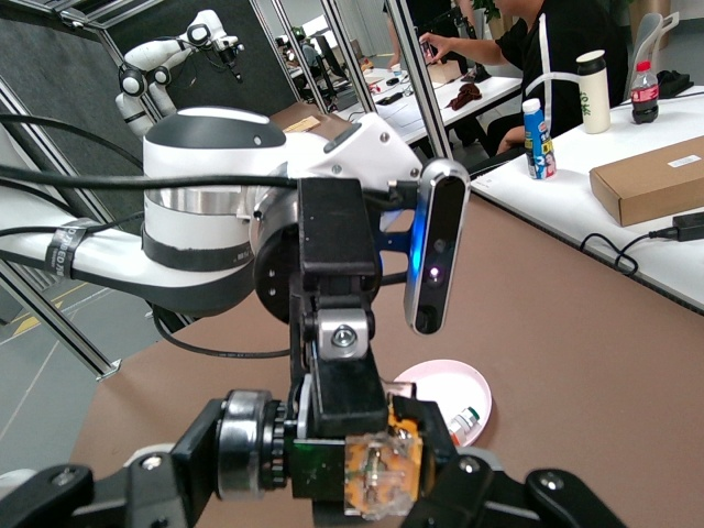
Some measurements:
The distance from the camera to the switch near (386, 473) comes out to 12.9 centimetres.
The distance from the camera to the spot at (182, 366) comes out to 105.5 centimetres.
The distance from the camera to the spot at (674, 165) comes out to 83.5 centimetres.
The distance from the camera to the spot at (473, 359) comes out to 72.6 centimetres.
